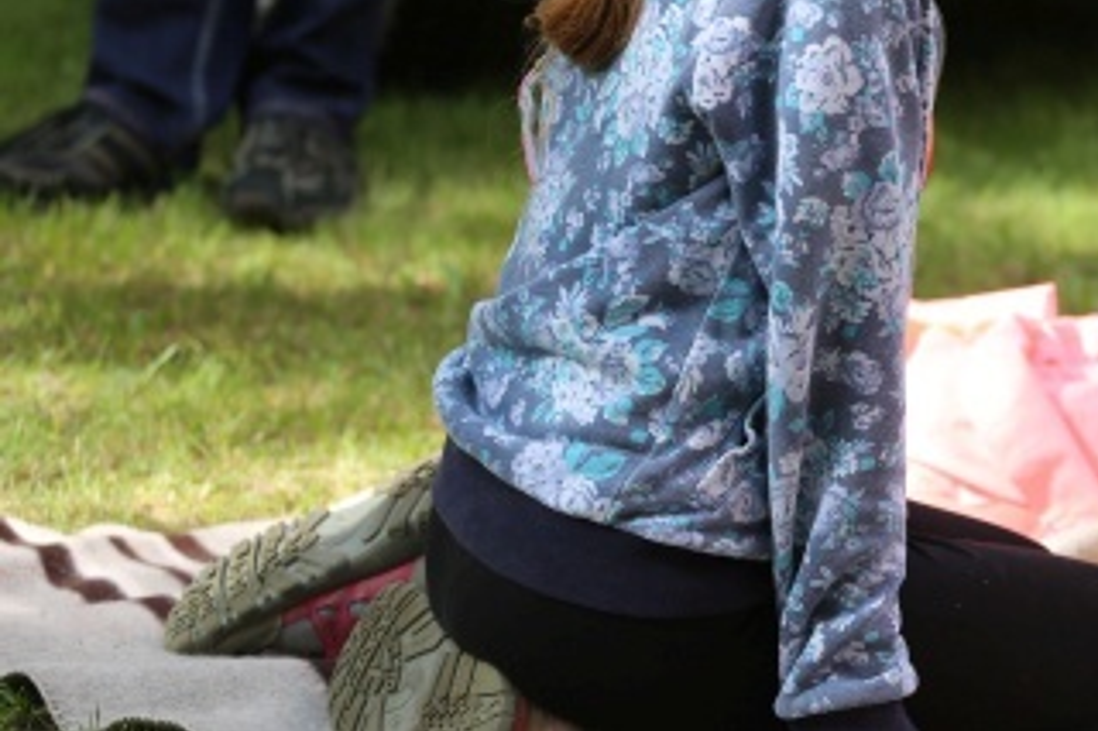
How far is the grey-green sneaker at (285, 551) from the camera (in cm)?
574.4
